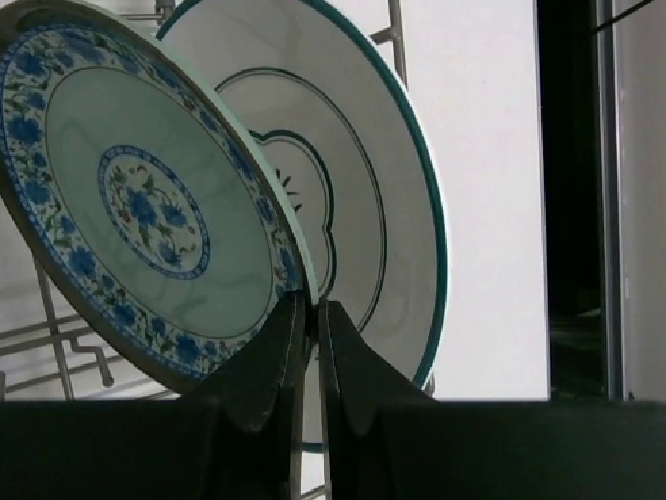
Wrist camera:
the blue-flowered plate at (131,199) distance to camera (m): 0.191
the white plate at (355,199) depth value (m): 0.204
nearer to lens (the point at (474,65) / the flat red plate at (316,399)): no flat red plate in view
